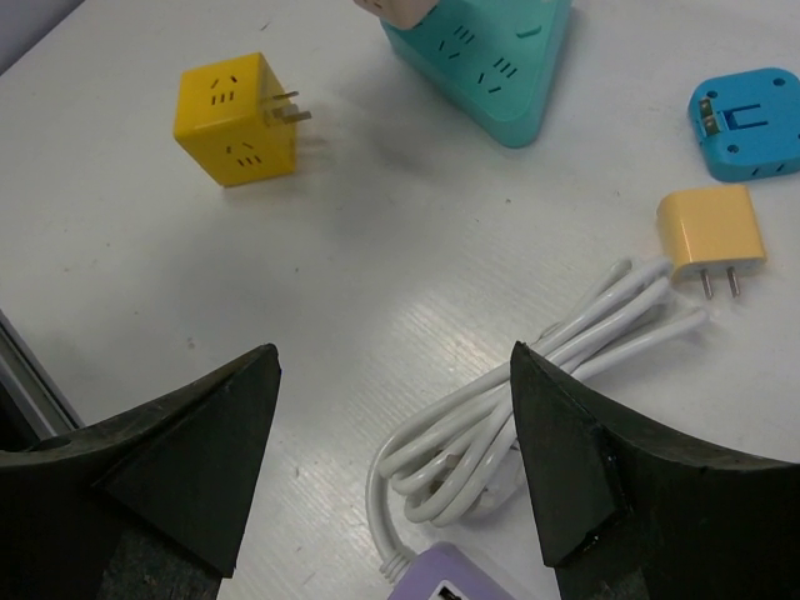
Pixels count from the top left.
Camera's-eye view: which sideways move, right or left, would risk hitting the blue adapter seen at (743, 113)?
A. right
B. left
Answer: A. right
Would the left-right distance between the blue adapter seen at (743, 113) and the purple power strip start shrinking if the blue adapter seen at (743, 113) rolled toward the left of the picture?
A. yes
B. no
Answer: A. yes
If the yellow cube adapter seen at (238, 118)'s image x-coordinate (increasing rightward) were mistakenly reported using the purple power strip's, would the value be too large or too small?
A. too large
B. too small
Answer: A. too large
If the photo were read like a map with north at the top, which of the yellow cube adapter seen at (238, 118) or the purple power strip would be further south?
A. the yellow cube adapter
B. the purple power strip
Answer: B. the purple power strip
